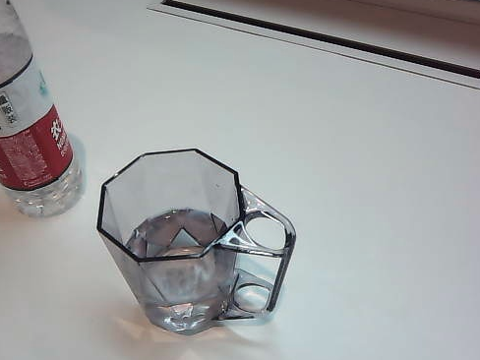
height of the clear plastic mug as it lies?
10.2 cm
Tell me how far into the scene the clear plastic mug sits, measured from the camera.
29.7 cm
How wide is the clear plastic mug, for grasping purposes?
8.8 cm
